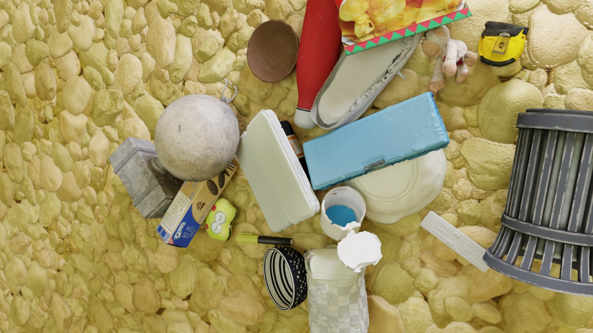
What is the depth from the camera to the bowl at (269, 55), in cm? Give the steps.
Edges: (272, 19), (272, 83)
True span across the line of sight ≈ 12.2 cm
Span in pixels = 83 − 19 = 64 px
Focal length ≈ 430 px
Depth = focal length × true span / span in pixels = 430 × 12.2 / 64 = 82.0 cm
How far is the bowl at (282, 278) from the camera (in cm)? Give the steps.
Edges: (280, 245), (289, 309)
True span across the line of sight ≈ 12.6 cm
Span in pixels = √((289 − 280)² + (309 − 245)²) = 65 px
Depth = focal length × true span / span in pixels = 430 × 12.6 / 65 = 83.4 cm
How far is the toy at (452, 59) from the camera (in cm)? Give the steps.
Edges: (436, 27), (436, 93)
True span across the line of sight ≈ 10.3 cm
Span in pixels = 93 − 27 = 66 px
Depth = focal length × true span / span in pixels = 430 × 10.3 / 66 = 67.1 cm
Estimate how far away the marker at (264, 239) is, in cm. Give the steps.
Edges: (236, 237), (293, 242)
True span across the line of sight ≈ 11.7 cm
Span in pixels = √((293 − 236)² + (242 − 237)²) = 57 px
Depth = focal length × true span / span in pixels = 430 × 11.7 / 57 = 88.3 cm
